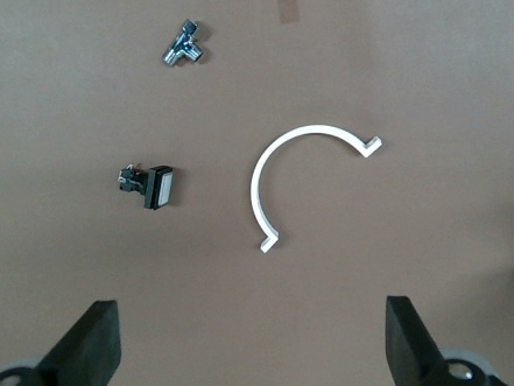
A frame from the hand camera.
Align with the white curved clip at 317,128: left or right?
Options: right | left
right

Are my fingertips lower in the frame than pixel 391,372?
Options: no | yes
no

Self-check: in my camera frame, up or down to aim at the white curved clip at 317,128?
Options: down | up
up

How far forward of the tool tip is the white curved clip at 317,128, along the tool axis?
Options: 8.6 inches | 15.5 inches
15.5 inches

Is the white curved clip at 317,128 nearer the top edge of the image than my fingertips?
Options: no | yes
yes

